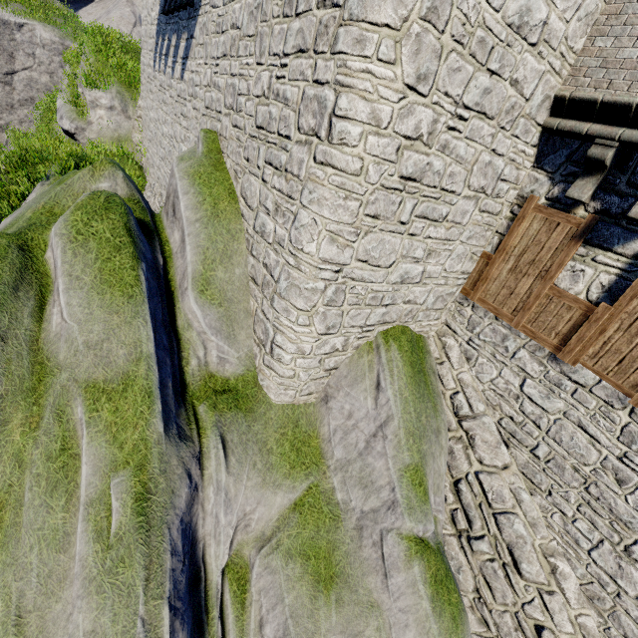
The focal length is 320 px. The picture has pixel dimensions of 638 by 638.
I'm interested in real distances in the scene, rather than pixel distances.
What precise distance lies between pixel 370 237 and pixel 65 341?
473 cm

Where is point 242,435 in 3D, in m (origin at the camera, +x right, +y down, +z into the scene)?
(-1.39, 2.11, 5.80)

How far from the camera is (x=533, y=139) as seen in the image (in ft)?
17.7

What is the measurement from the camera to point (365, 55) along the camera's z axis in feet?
11.8

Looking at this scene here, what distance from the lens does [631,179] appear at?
476 cm

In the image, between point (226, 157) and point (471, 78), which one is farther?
point (226, 157)

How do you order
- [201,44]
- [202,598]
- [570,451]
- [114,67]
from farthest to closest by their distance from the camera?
[114,67] → [201,44] → [570,451] → [202,598]

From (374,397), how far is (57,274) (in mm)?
5652

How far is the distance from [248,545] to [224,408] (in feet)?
8.55

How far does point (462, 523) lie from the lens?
6.90 m

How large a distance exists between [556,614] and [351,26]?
31.6ft

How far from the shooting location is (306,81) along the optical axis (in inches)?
172

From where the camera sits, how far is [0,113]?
2622 cm

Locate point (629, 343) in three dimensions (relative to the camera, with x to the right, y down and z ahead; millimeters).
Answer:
(4734, 372, 4863)

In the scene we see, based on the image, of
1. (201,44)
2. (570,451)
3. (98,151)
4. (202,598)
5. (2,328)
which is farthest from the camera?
(98,151)

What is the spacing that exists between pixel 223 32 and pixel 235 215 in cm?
399

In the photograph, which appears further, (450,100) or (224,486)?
(224,486)

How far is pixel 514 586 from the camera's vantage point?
6129 millimetres

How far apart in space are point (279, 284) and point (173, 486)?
3376 millimetres

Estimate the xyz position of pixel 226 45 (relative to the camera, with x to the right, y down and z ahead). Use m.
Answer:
(-1.93, -5.72, 6.67)

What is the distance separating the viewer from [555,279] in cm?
561

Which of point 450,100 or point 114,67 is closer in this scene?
point 450,100

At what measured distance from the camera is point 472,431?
22.4 ft
